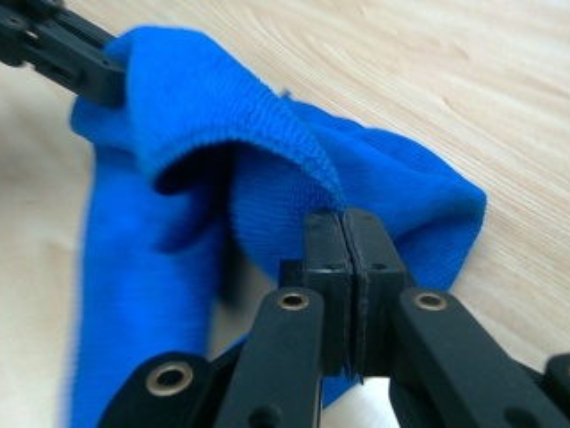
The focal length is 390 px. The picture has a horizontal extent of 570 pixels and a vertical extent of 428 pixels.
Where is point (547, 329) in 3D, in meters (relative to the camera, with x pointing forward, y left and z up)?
(0.149, -0.105, -0.046)

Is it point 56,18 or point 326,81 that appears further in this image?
point 326,81

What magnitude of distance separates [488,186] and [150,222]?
16.7 cm

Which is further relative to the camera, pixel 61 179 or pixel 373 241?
pixel 61 179

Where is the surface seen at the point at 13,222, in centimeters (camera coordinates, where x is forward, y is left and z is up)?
(22.6, 15.4, -0.5)

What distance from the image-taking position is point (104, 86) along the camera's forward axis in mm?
174

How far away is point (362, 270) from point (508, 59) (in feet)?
0.842

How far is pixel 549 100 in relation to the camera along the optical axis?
0.747 ft

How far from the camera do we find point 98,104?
0.610ft

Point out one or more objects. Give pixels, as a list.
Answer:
- cloth (195,98)

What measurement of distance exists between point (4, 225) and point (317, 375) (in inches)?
9.32

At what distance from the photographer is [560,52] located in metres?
0.255

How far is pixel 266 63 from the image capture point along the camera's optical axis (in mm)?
292

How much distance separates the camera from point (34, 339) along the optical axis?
179 mm

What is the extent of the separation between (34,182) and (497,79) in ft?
0.990

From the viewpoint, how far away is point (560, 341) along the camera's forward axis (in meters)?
0.145

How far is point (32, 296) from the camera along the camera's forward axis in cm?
19.3

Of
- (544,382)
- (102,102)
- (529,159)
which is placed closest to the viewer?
(544,382)
